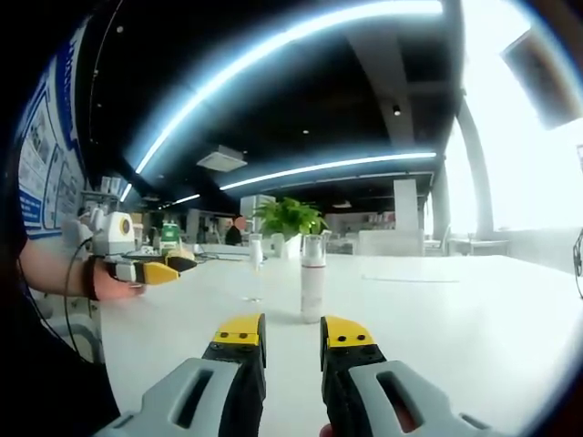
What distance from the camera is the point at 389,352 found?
0.493 ft

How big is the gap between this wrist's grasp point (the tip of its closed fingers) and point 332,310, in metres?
0.186

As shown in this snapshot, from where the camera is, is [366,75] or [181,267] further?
[366,75]

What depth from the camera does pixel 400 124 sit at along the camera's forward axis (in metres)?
2.525

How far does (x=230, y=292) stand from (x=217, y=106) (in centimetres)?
297.4

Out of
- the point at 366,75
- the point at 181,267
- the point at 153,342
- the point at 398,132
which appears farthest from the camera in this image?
the point at 398,132

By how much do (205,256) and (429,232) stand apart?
535.9cm

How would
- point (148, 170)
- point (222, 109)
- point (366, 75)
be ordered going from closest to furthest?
point (366, 75)
point (222, 109)
point (148, 170)

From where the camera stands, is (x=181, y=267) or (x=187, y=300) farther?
(x=187, y=300)

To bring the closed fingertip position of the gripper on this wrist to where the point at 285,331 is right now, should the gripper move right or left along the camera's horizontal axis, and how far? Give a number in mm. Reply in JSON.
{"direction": "left", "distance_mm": 28}

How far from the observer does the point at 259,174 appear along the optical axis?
15.153ft

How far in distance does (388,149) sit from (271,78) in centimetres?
260.5

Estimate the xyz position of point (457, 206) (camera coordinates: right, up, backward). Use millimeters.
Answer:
(2906, 342, -2660)

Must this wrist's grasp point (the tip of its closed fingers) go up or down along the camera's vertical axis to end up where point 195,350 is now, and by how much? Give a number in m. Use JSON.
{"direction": "down", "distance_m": 0.072}

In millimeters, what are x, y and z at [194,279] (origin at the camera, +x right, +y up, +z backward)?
(-270, -140, -432)

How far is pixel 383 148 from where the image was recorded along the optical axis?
3.363 m

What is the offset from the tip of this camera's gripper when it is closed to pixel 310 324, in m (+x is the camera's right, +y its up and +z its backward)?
(0.003, -0.080, -0.110)

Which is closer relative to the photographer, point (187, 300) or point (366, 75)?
point (187, 300)

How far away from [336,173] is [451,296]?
463.5cm

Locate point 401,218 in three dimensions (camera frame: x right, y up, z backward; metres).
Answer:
(2.699, 0.180, -4.626)

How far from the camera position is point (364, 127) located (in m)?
2.843

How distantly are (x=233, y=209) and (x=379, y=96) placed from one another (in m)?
4.777

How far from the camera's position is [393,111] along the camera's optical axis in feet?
7.430

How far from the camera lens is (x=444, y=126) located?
7.845 feet

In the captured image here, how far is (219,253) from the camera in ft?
3.501

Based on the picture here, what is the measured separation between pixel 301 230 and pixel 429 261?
2.155ft

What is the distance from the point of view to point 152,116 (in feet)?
6.921
